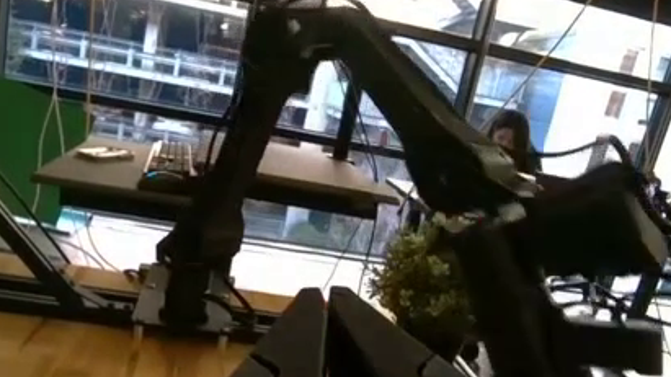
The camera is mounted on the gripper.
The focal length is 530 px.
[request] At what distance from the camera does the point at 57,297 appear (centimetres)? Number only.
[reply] 62.8
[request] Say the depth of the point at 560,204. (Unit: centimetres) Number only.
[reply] 35.8
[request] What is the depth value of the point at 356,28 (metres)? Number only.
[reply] 0.479
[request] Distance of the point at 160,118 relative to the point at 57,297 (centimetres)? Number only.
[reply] 296.4
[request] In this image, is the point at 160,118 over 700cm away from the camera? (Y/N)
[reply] N
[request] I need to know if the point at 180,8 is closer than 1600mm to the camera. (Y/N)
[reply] N
